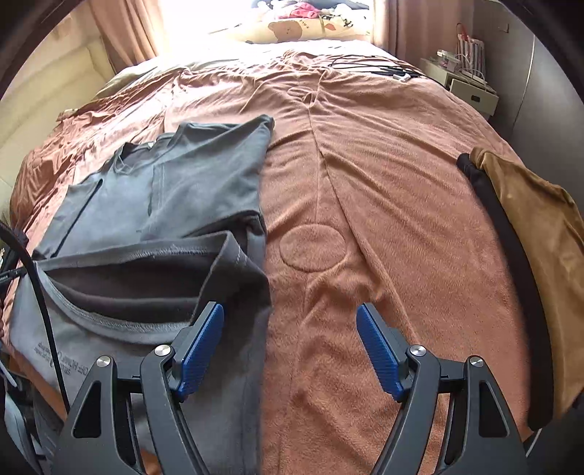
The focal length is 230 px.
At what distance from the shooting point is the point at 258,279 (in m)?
0.185

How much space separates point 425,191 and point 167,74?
1.019 m

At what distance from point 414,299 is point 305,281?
100mm

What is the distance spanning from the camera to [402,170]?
0.270m

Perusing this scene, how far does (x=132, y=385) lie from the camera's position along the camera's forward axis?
0.059m

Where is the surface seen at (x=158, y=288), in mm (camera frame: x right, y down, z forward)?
(-136, 43, 201)

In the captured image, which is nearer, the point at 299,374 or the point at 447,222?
the point at 299,374

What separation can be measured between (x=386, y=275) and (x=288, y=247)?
0.095 metres

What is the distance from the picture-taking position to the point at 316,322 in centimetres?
17.9

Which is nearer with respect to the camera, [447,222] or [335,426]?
[335,426]

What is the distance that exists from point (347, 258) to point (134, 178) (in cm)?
40.9

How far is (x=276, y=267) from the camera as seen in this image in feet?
0.688

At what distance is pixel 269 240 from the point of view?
22.7 centimetres

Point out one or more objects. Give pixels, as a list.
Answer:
- nightstand (470, 91)
- black cable (40, 299)
- tan garment (539, 234)

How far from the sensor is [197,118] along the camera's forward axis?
441 millimetres

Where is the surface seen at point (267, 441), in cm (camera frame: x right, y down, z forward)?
(-2.0, 15.1, 12.9)

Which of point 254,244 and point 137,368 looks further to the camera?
point 254,244

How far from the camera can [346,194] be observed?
250 mm
